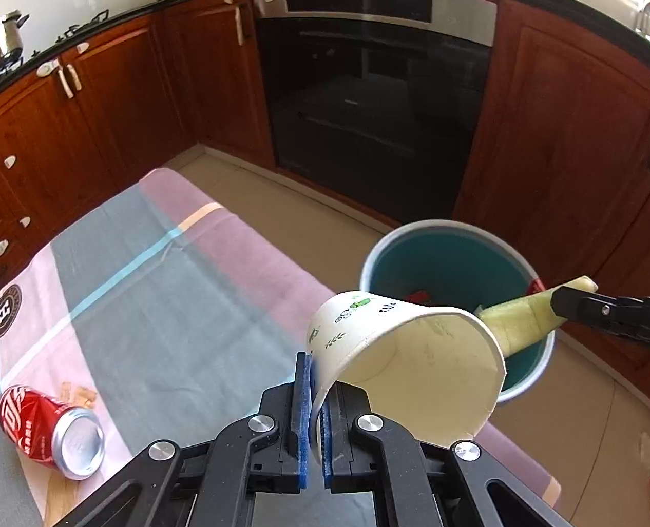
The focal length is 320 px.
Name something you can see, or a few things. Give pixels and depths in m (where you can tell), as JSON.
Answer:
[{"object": "crushed red soda can", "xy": [50, 430]}, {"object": "black oven", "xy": [371, 94], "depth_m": 0.623}, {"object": "white paper cup", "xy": [392, 355], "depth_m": 0.154}, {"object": "teal trash bin", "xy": [443, 263], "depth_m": 0.415}]

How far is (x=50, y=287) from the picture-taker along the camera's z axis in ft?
0.880

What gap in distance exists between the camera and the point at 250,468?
0.062 metres

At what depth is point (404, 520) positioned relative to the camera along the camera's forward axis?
0.141 ft

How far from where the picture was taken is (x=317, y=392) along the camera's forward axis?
8.7 centimetres

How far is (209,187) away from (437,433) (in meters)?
1.211

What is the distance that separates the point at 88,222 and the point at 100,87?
851 millimetres

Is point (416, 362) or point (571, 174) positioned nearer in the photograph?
point (416, 362)

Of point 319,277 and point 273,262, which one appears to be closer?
point 273,262

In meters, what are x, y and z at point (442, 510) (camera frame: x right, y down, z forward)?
(0.030, 0.059, 0.056)

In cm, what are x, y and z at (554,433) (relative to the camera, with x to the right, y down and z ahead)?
(58.0, 40.6, 54.4)

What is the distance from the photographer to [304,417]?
80 mm

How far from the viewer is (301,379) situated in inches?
3.78

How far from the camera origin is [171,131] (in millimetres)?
1122

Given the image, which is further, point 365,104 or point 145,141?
point 145,141

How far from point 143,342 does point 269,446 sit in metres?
0.209

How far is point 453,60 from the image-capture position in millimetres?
451

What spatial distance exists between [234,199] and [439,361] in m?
1.081
